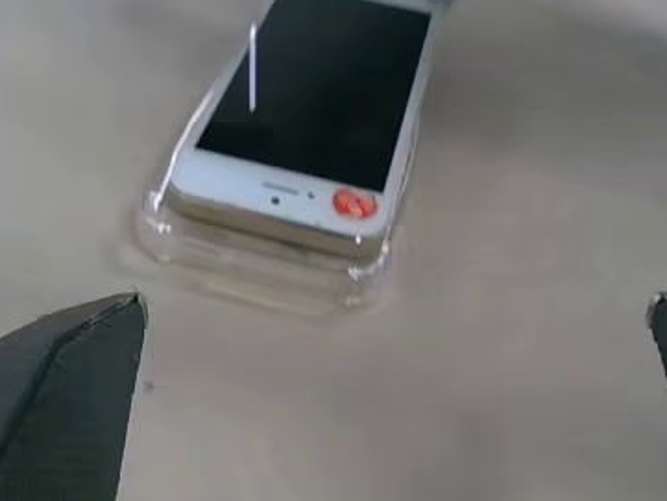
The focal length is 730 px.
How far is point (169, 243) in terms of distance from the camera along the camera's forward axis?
15.4 centimetres

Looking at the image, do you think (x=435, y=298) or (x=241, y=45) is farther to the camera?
(x=241, y=45)

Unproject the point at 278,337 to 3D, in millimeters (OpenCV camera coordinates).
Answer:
(-11, 17, 141)

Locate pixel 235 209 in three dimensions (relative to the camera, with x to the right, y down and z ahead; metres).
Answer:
(-0.021, -0.008, 0.154)

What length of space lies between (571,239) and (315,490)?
0.093 metres

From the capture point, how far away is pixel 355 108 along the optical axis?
186 mm

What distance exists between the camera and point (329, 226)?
0.505 ft

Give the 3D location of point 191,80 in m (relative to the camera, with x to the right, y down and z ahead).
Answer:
(-0.038, -0.045, 0.197)

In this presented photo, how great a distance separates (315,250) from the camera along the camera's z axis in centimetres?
15.7

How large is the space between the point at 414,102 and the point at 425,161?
0.65 inches

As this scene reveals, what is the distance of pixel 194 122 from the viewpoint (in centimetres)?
17.3

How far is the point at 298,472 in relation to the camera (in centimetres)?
11.9

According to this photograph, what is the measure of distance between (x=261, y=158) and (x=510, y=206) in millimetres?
62

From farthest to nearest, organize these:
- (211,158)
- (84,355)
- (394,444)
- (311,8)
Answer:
(311,8)
(211,158)
(394,444)
(84,355)

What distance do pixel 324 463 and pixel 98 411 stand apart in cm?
5.1

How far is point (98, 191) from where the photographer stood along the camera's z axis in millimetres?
161

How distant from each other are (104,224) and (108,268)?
0.013m

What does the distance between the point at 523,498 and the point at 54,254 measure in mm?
100

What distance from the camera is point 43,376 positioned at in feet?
0.223

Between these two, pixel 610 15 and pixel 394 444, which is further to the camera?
pixel 610 15

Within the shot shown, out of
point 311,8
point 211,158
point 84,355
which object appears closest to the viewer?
point 84,355

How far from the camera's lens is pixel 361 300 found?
15.2cm
